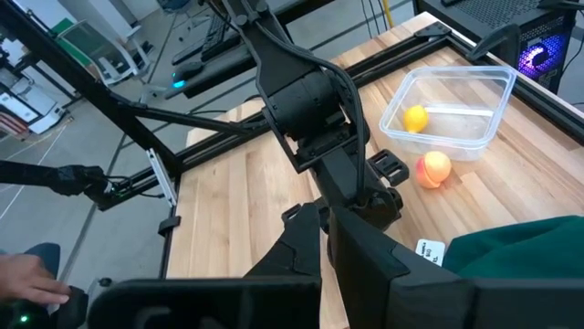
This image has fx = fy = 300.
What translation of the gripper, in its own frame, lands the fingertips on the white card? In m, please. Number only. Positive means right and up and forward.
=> 0.185, -0.194, 0.246
